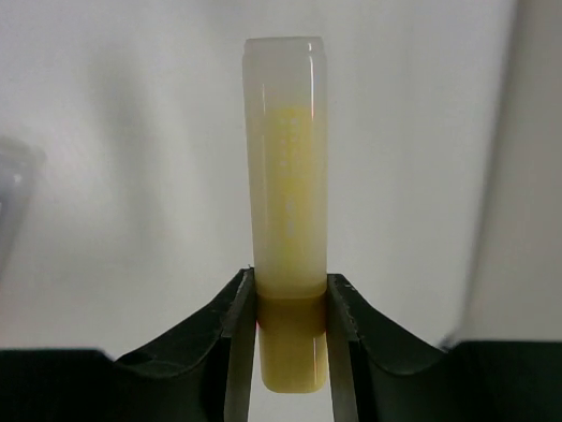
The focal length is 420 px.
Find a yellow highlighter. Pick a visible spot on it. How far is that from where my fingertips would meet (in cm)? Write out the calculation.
Where the fingertips would meet: at (290, 278), depth ~ 14.9 cm
Yellow highlighter: at (285, 87), depth ~ 12.0 cm
Forward = object depth - fingertip depth = 12.0 - 14.9 = -2.9 cm
Right of the fingertips ~ -0.1 cm
Down from the fingertips ~ -5.8 cm
Straight-line distance = sqrt(forward**2 + right**2 + down**2) = sqrt((-2.9)**2 + (-0.1)**2 + (-5.8)**2) = 6.5 cm
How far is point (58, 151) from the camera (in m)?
0.196
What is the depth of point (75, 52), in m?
0.181
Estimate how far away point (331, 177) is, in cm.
32.3
